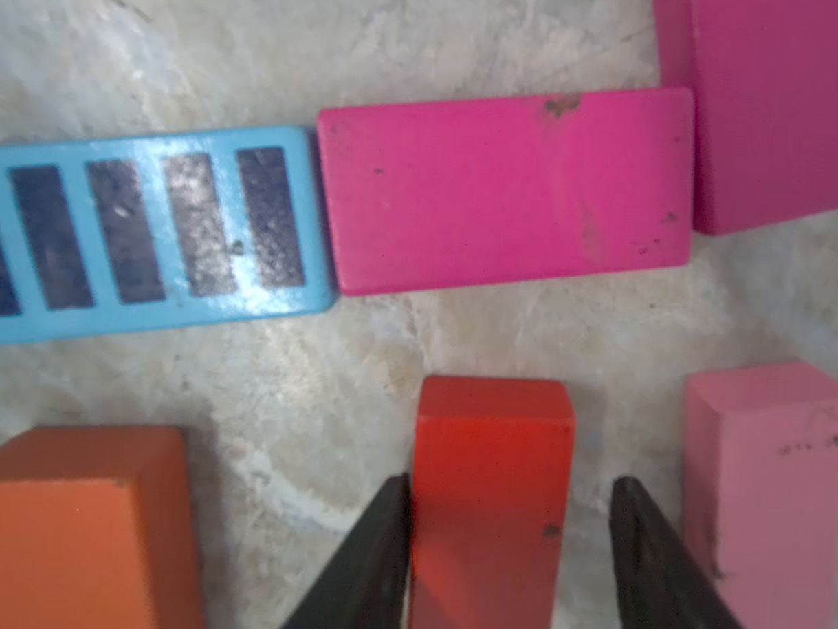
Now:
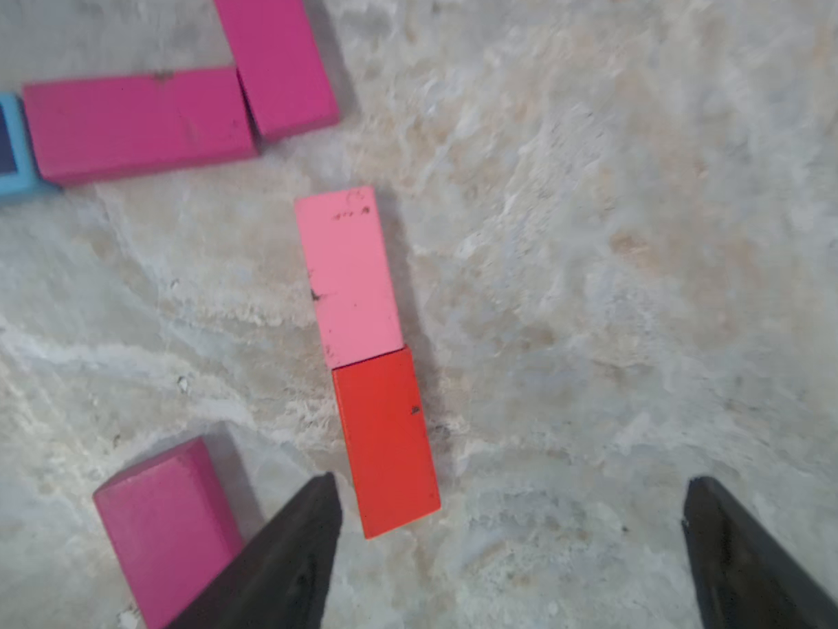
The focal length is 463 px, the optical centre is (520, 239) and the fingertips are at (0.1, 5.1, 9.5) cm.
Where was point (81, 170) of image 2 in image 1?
[402, 283]
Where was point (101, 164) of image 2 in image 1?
[435, 275]
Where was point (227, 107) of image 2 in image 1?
[664, 184]
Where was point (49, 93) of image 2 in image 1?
[361, 129]
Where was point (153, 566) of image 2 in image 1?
out of view
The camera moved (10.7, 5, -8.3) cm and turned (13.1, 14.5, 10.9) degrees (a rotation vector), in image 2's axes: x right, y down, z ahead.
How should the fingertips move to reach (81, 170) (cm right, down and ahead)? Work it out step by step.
Same point in image 1: (402, 283)
Lens distortion: small
With the camera's turn undone = (402, 283) rotated by (-13.1, -14.5, -10.9) degrees = (278, 443)
Shift in y = 443 − 170 = 273 px
Pixels from centre = 443 − 239 = 204 px
Depth = (focal length × move down − pixels from centre × move ahead) ÷ shift = (463 × 5 − 204 × (-8.3)) ÷ 273 = (2315 − (-1693.2)) ÷ 273 = 4008.2 ÷ 273 = 14.7 cm
Right of the camera = (x − centre x) × depth ÷ focal length = (81 − 520) × 14.7 ÷ 463 = -13.9 cm
Down from the camera = (y − centre y) × depth ÷ focal length = (170 − 239) × 14.7 ÷ 463 = -2.2 cm
From the fingertips = (right, down, depth) − fingertips = (-13.9, -2.2, 14.7) − (0.1, 5.1, 9.5) = (-14.0, -7.3, 5.2) cm
If I closed now, would that point be between the fingertips? no
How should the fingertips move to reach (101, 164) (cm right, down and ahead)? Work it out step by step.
Same point in image 1: (435, 275)
Lens distortion: small
With the camera's turn undone = (435, 275) rotated by (-13.1, -14.5, -10.9) degrees = (318, 423)
Shift in y = 423 − 164 = 259 px
Pixels from centre = 423 − 239 = 184 px
Depth = (focal length × move down − pixels from centre × move ahead) ÷ shift = (463 × 5 − 184 × (-8.3)) ÷ 259 = (2315 − (-1527.2)) ÷ 259 = 3842.2 ÷ 259 = 14.8 cm
Right of the camera = (x − centre x) × depth ÷ focal length = (101 − 520) × 14.8 ÷ 463 = -13.4 cm
Down from the camera = (y − centre y) × depth ÷ focal length = (164 − 239) × 14.8 ÷ 463 = -2.4 cm
From the fingertips = (right, down, depth) − fingertips = (-13.4, -2.4, 14.8) − (0.1, 5.1, 9.5) = (-13.5, -7.5, 5.3) cm
If I closed now, would that point be between the fingertips? no
